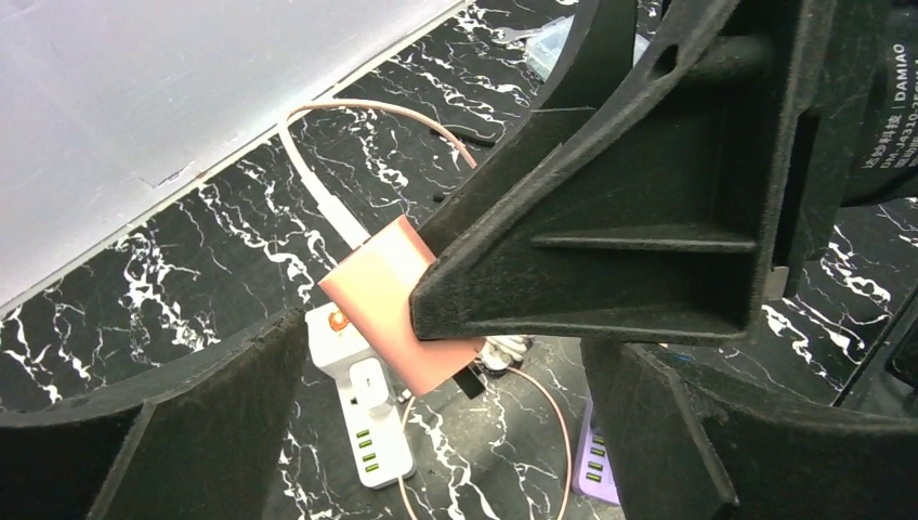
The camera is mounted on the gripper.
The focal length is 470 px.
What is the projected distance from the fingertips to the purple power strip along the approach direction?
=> approx. 29 millimetres
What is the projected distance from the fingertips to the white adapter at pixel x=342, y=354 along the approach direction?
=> approx. 118 millimetres
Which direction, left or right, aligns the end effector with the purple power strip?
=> right
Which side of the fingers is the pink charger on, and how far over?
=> left 18 millimetres
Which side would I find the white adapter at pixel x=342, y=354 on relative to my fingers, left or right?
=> left
